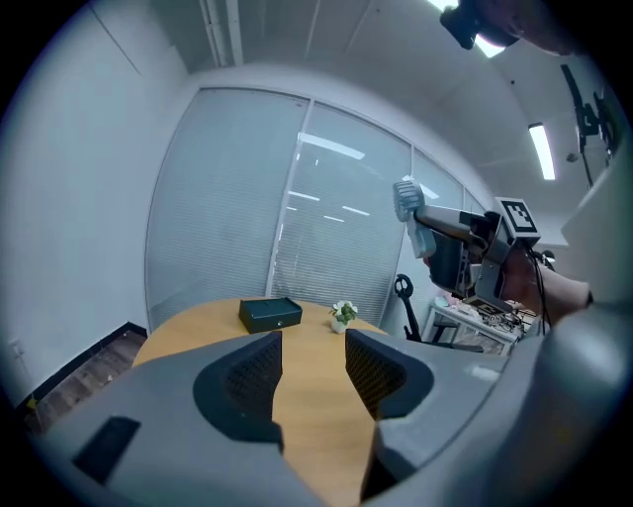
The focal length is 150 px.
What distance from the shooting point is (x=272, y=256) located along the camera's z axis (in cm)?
107.5

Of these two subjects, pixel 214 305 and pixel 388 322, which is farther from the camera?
pixel 388 322

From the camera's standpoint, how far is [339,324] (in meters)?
0.65

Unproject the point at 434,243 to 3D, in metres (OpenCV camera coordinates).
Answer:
(0.172, -0.015, 0.185)

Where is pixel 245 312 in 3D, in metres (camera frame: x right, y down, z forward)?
(-0.283, 0.238, 0.545)

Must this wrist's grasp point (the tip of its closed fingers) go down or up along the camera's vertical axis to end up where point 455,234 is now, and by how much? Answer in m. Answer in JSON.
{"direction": "up", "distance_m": 0.078}

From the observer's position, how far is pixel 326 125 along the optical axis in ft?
3.52

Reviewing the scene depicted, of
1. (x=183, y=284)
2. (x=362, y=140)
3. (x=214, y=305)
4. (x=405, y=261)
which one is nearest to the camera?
(x=214, y=305)

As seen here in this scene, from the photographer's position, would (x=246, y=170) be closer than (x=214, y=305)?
No

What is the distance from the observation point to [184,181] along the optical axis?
34.59 inches

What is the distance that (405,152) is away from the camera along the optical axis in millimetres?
1269

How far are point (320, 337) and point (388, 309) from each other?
106.0cm

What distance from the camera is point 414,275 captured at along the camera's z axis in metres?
1.42

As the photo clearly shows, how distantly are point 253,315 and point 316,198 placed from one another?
0.92 meters

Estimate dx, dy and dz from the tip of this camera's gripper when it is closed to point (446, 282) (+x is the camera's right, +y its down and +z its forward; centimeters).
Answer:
(18.8, -0.9, 7.1)

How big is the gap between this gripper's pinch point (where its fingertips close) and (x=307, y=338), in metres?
0.55

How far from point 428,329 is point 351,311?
1.70 m

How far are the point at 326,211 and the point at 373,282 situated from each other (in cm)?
75.1

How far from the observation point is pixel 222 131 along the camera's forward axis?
2.943ft

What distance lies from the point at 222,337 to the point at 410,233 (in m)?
0.63

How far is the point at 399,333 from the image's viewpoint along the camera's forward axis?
1.44 metres

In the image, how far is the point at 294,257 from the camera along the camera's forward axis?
111.7 centimetres

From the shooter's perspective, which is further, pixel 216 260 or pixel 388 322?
pixel 388 322

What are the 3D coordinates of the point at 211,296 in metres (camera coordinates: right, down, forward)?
(-0.819, 0.338, 1.003)

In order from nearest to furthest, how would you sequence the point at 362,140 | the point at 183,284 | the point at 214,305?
the point at 214,305, the point at 183,284, the point at 362,140

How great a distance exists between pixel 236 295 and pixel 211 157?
1098 mm

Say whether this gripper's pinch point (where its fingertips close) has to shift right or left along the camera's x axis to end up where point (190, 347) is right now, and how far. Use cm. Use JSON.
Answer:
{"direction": "left", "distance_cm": 39.8}
